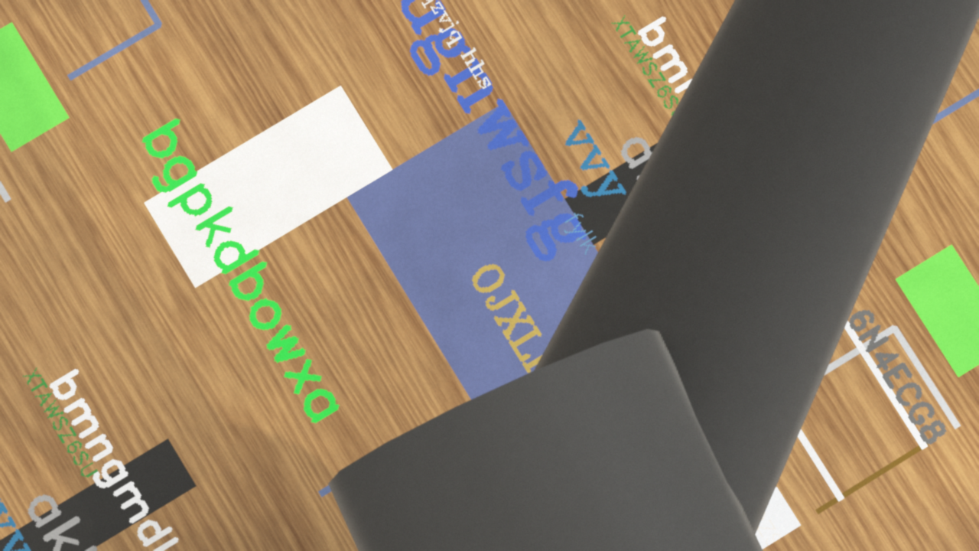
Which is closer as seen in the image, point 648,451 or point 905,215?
point 648,451

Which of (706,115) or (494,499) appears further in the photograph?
(706,115)

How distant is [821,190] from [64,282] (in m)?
0.362

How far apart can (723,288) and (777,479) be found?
34 millimetres

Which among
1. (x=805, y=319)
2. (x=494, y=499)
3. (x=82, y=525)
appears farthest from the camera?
(x=82, y=525)

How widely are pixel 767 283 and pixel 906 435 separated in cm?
33.6

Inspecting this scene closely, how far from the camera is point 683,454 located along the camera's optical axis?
41.1cm

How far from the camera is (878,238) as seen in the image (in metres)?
0.485

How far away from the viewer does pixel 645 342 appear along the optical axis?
41.6 centimetres

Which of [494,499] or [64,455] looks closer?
[494,499]

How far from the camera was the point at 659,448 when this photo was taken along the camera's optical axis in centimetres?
40.7

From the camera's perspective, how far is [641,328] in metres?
0.437

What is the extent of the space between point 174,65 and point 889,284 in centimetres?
22.3

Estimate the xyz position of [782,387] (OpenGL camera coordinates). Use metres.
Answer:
(0.049, -0.019, -0.443)

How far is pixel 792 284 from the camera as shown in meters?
0.452

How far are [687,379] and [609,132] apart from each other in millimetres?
361

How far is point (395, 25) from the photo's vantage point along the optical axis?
0.790 meters

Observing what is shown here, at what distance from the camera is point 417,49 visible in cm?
78.9

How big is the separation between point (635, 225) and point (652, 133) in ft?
1.070

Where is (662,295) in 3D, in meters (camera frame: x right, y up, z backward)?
(0.029, -0.003, -0.442)

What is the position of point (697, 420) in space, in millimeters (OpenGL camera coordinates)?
(34, -23, -425)

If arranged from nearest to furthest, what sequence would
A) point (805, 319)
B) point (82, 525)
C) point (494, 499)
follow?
point (494, 499) → point (805, 319) → point (82, 525)

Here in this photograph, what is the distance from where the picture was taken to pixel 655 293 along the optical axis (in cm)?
44.3
